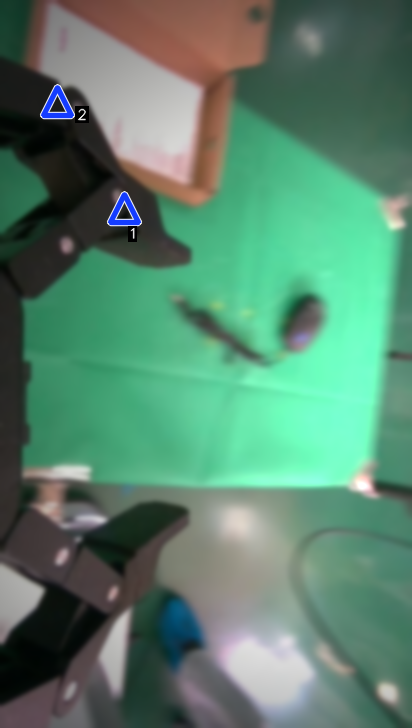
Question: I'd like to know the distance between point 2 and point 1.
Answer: 2.9 centimeters

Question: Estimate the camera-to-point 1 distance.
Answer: 10.8 centimeters

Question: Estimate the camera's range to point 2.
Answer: 8.5 centimeters

